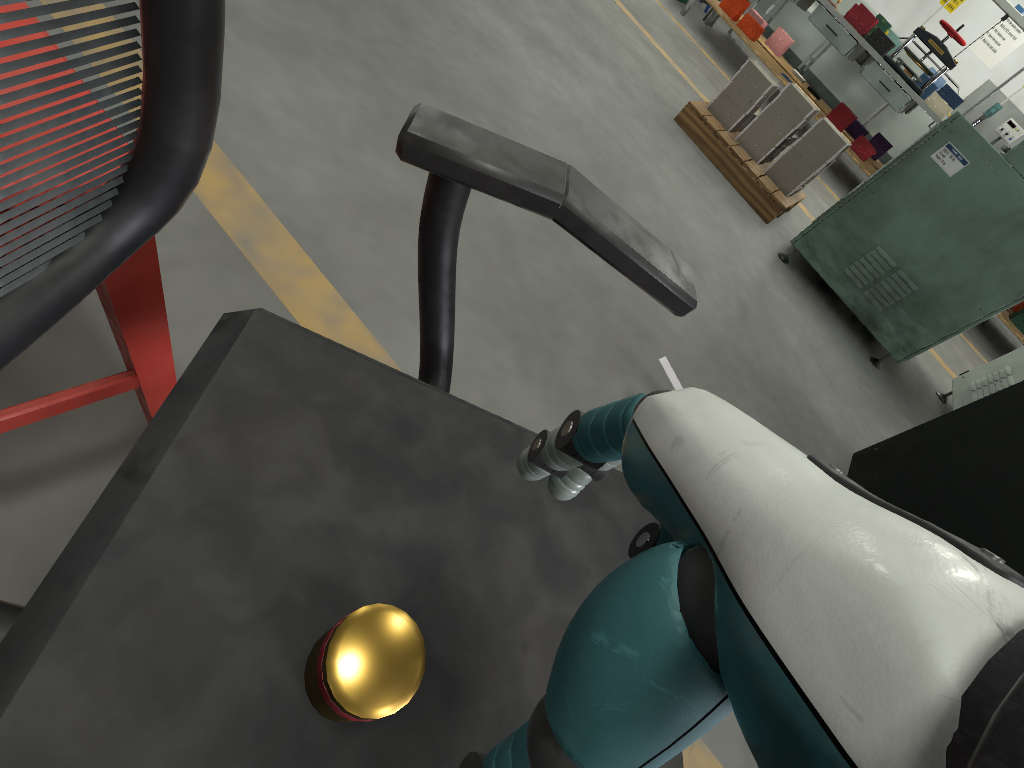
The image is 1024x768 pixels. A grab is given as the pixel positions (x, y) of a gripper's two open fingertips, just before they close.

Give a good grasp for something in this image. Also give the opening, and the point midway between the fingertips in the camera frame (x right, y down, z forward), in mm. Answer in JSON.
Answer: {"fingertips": [[341, 596], [378, 740]], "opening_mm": 76, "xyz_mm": [-85, 156, 293]}

